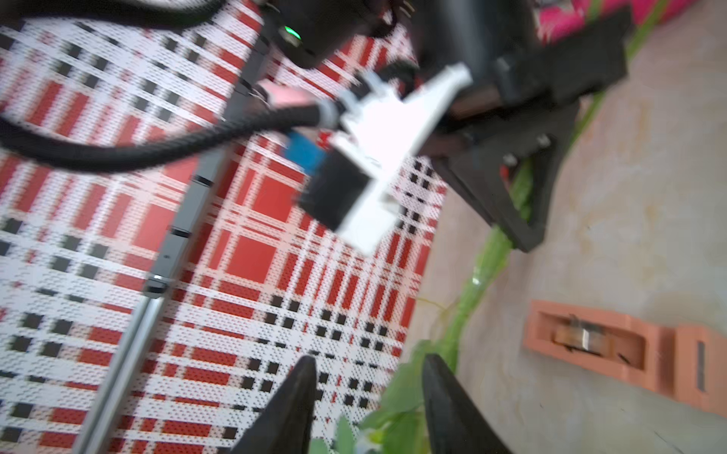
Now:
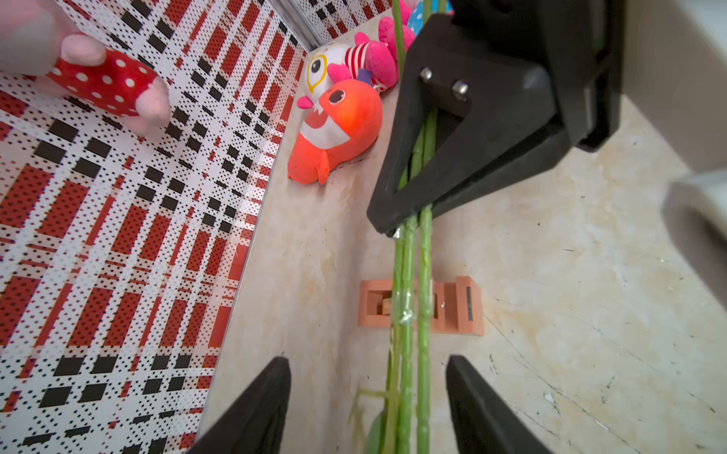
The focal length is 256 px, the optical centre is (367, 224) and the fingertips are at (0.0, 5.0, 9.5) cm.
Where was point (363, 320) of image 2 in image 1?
[531, 342]
